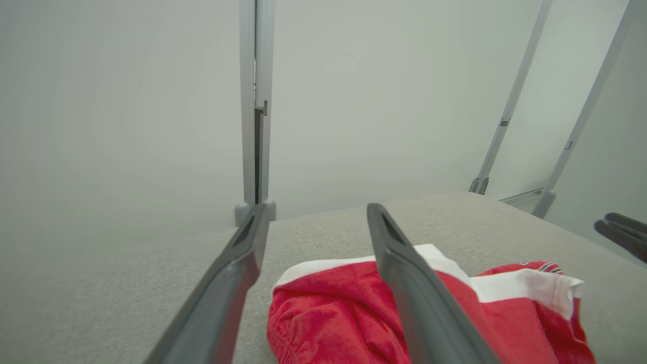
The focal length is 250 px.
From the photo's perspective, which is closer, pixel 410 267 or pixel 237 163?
pixel 410 267

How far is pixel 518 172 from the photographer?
1.280 meters

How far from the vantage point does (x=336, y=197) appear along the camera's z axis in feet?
2.688

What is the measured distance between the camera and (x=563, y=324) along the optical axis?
166 mm

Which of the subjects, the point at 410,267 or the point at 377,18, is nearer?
the point at 410,267

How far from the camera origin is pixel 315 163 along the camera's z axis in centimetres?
72.4

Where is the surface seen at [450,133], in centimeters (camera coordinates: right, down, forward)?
(47.6, -22.7, 94.0)

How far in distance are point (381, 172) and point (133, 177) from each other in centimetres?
69.7

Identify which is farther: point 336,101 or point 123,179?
point 336,101

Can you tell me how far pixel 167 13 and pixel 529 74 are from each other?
125.4 centimetres

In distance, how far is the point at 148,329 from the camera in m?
0.198

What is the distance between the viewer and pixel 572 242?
1.348 feet

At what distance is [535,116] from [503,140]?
220 mm

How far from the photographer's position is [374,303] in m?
0.152

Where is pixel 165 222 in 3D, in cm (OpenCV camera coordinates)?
(-38.6, 7.1, 59.4)

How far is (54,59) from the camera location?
1.272 feet

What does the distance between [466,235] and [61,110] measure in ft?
2.408

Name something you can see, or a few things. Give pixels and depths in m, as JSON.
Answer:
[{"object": "garment", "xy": [333, 313], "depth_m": 0.154}]
